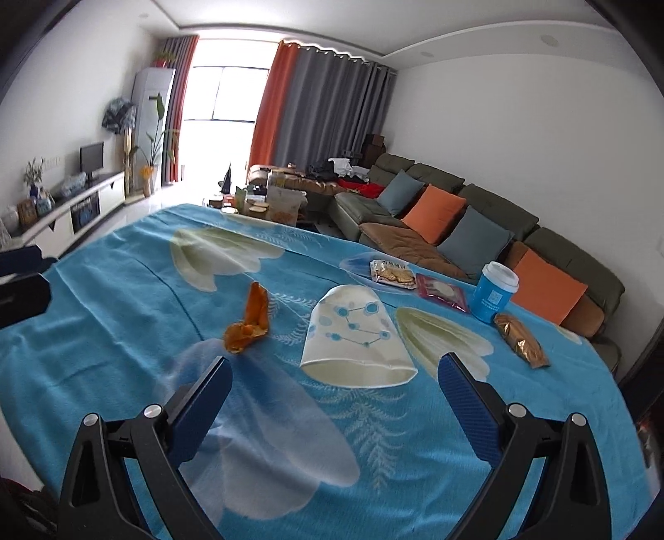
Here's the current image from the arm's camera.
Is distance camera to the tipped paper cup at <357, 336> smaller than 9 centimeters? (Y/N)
N
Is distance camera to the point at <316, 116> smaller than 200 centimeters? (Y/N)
N
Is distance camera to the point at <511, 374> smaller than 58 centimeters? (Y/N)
Y
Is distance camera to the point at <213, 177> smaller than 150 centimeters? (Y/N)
N
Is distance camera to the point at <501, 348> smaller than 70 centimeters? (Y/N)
Y
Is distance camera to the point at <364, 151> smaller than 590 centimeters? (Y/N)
Y
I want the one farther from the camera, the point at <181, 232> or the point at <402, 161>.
The point at <402, 161>
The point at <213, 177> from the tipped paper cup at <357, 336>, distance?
431 centimeters
